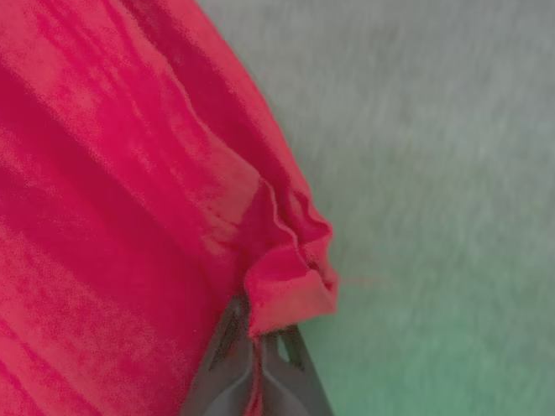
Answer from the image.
lens-to-point at (x=517, y=102) distance: 9.7 cm
the point at (x=341, y=133) observed depth: 9.6 cm
the point at (x=422, y=67) to the point at (x=439, y=13) dist: 1.3 cm
the point at (x=315, y=18) distance from lens: 9.8 cm
range the point at (x=536, y=294) to the point at (x=517, y=102): 4.3 cm
the point at (x=536, y=294) depth from viewpoint: 9.5 cm
depth reading for the point at (x=422, y=67): 9.7 cm
